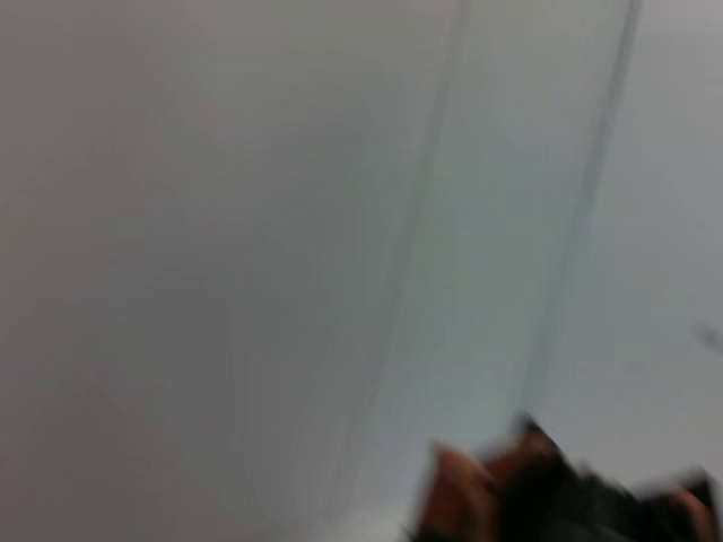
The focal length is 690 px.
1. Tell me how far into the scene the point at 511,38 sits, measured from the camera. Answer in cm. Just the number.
55.2
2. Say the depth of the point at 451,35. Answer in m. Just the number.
0.499
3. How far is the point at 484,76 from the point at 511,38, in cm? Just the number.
4.4
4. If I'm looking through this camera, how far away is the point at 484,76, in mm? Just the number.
537
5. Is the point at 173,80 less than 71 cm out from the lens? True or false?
True.
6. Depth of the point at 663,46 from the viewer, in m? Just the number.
0.696
